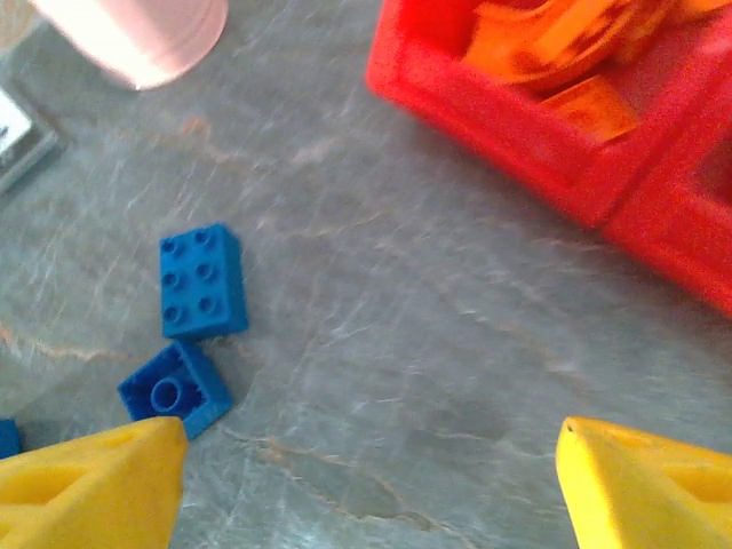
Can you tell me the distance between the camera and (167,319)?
193 millimetres

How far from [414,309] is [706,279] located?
10.5 centimetres

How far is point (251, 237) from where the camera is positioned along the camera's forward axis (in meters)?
0.222

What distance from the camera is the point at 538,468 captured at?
0.166 m

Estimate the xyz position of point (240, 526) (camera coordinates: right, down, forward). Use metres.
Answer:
(-0.052, 0.103, 0.178)

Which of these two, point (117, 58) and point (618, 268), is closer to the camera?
point (618, 268)

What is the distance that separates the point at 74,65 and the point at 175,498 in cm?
31.1

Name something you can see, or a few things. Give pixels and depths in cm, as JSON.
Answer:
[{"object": "desk", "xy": [435, 332], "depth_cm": 18.9}, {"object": "six-stud blue brick", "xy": [203, 281], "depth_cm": 19.5}, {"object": "smaller blue brick", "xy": [174, 391], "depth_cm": 18.9}]

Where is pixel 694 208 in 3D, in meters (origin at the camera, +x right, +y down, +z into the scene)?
(0.104, -0.020, 0.142)

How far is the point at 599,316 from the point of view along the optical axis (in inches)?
7.06

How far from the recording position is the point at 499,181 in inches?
8.14

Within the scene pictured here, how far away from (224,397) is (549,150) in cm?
16.3

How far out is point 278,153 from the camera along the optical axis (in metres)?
0.235

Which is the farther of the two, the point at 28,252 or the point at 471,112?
the point at 28,252

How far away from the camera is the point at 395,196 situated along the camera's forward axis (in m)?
0.214

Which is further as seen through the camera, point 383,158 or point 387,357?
point 383,158

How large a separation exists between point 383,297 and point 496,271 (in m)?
0.050

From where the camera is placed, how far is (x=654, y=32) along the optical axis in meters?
0.202
